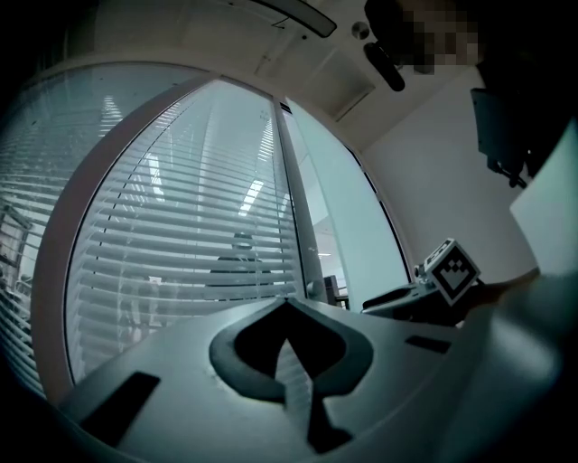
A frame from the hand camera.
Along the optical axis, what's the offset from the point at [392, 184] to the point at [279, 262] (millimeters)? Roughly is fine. -869mm
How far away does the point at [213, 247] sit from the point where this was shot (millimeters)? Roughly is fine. 202mm
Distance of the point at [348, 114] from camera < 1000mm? No
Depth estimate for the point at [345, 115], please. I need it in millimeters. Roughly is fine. 1865mm
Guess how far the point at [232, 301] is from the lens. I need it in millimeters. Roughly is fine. 185mm
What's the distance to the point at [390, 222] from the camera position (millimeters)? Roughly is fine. 899mm
